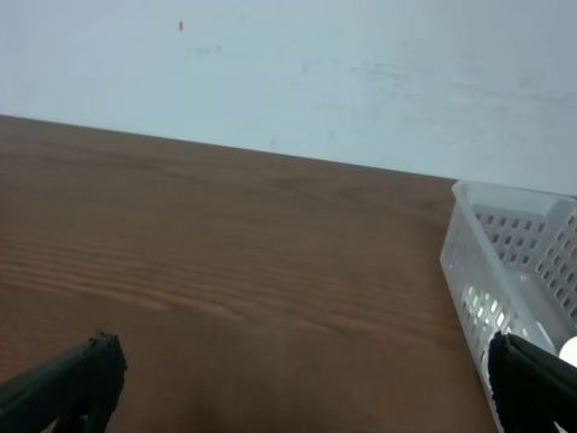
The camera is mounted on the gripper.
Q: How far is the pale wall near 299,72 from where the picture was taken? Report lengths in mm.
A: The camera is 551 mm from the pale wall near 299,72.
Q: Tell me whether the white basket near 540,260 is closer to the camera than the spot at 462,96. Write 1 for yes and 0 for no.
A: 1
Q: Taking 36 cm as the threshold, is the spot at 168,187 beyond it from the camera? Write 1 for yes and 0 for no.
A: 1
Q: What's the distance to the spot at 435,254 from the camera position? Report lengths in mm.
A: The camera is 431 mm from the spot at 435,254.
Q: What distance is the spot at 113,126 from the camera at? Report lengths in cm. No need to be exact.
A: Somewhere near 62 cm.
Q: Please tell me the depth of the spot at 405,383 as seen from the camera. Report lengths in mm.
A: Looks like 283 mm.
